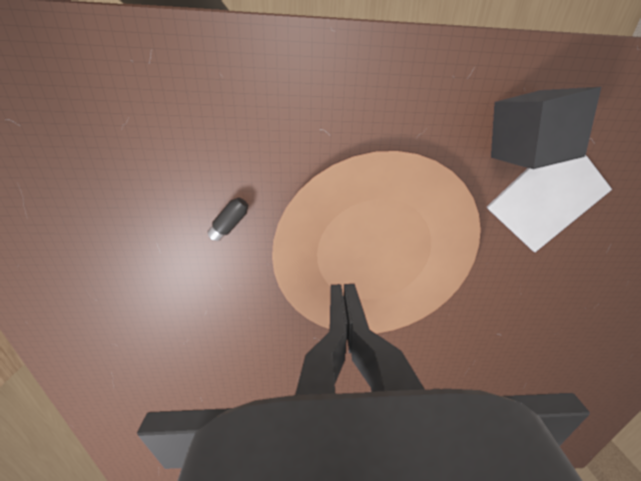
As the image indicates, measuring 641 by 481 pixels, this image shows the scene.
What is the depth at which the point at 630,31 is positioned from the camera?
40.68 inches

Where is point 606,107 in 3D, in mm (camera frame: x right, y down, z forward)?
(275, -127, 253)

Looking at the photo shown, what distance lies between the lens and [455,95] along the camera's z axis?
240mm

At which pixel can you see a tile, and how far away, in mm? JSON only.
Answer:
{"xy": [548, 199], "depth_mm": 291}

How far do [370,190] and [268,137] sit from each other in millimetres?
111

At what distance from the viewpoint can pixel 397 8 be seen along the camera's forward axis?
954 millimetres

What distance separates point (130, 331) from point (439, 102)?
1.451ft

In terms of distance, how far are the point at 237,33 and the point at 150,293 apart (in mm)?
287

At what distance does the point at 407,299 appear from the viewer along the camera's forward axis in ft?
1.102

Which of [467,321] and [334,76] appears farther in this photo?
[467,321]

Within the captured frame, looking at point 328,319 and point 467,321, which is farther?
point 467,321

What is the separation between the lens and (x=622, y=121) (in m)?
0.260

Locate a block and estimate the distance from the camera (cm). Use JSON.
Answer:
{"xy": [544, 126], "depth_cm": 20.3}

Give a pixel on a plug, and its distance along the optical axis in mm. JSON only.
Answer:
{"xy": [227, 218], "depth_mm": 258}

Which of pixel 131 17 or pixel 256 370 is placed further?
pixel 256 370

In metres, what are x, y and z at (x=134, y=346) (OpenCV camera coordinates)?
(-0.250, 0.142, 0.354)

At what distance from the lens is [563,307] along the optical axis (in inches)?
14.68

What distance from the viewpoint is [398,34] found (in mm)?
216

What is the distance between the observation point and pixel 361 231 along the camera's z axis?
0.961 ft

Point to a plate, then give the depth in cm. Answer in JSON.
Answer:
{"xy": [378, 238], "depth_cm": 29.8}

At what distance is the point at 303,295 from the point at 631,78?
0.382 metres
